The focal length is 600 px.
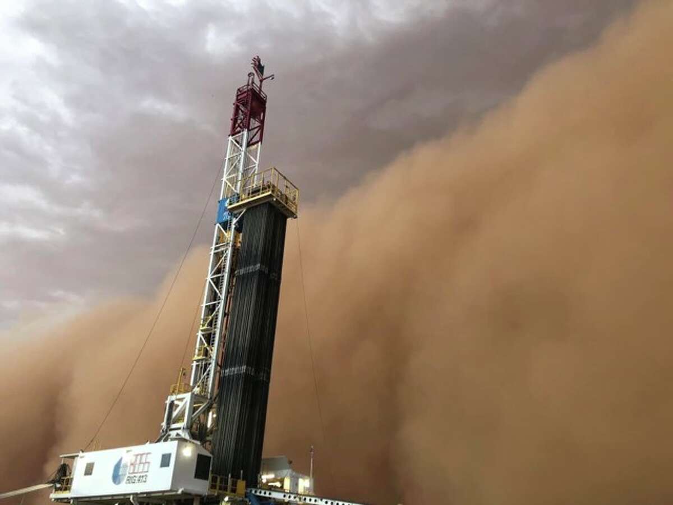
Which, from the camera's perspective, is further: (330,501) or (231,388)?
(231,388)

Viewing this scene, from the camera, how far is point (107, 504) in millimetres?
29297

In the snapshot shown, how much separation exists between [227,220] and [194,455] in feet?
47.5

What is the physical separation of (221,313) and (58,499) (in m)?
12.2

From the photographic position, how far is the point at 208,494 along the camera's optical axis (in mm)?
26406

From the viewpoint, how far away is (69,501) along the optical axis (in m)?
30.0

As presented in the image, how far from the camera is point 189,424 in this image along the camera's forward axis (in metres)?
29.6

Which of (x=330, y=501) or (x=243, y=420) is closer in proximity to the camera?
(x=330, y=501)

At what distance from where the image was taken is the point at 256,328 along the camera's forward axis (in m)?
30.8

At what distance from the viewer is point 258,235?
109 ft

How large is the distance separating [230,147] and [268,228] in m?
8.86

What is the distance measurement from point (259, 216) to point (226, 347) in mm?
7616

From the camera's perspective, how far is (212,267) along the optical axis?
35.2 m

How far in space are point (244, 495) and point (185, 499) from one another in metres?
2.64

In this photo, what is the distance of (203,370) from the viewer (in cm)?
3300

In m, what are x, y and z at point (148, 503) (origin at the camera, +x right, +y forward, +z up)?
(-8.74, 27.89, -11.66)

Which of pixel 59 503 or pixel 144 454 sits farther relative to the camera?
pixel 59 503

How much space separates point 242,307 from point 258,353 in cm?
256

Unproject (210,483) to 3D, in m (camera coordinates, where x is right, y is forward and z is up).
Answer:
(-5.62, 26.61, -10.25)

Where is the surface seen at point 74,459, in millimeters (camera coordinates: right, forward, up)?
(-13333, 30453, -10509)

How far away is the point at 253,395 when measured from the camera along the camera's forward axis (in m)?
29.9
